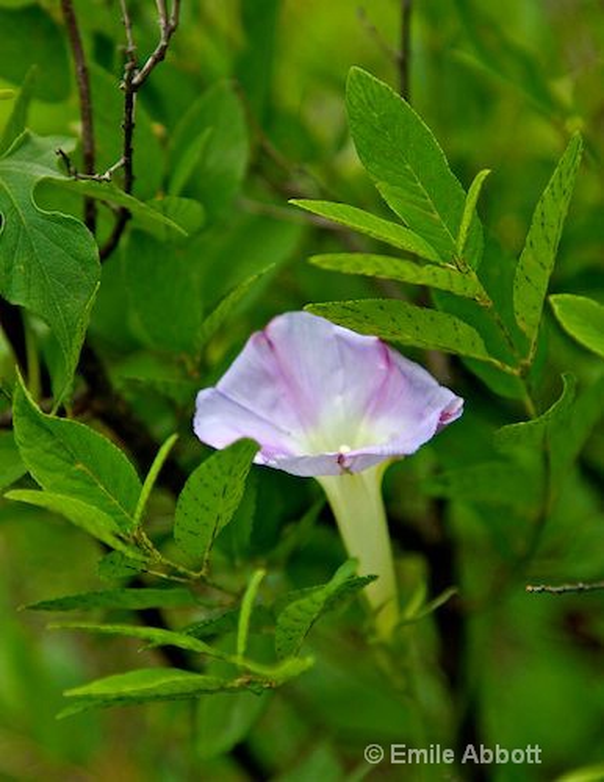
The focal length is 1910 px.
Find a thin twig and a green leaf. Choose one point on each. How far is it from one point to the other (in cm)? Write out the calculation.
Thin twig: pixel (88, 175), depth ≈ 40.7 cm
Green leaf: pixel (543, 241), depth ≈ 39.2 cm
Gap in the image plane ≈ 9.6 cm
Depth gap = 40.7 - 39.2 = 1.5 cm
Total distance = sqrt(gap in the image plane^2 + depth gap^2) = sqrt(9.6^2 + 1.5^2) = 9.7 cm
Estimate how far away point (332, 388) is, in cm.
44.8
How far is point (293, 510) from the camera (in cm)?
51.6
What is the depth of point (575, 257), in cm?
57.7
